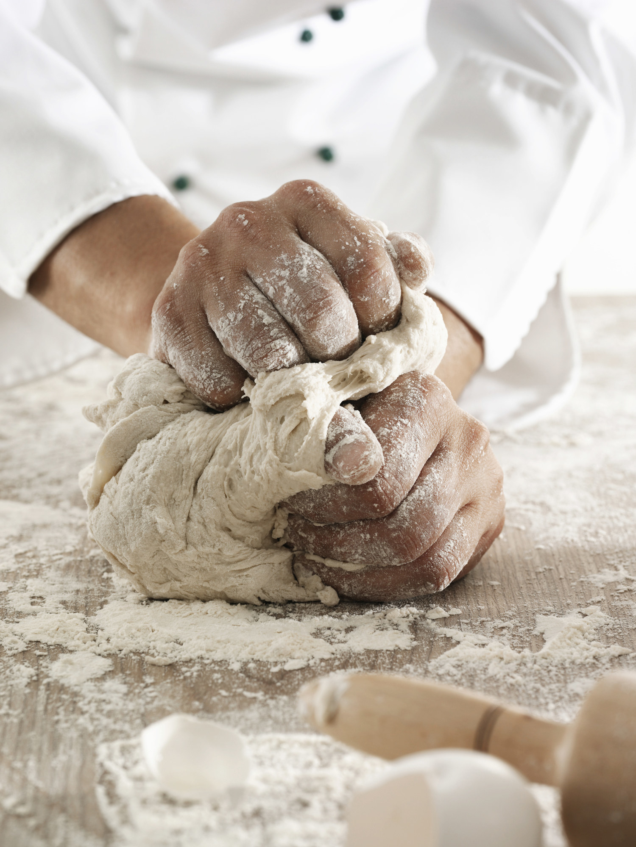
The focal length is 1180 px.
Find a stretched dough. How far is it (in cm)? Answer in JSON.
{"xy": [230, 465], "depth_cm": 44.0}
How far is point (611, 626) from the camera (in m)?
0.43
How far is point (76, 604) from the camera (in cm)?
45.5
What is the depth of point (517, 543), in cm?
51.6
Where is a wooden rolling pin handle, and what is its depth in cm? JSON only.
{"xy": [430, 721], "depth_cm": 32.9}
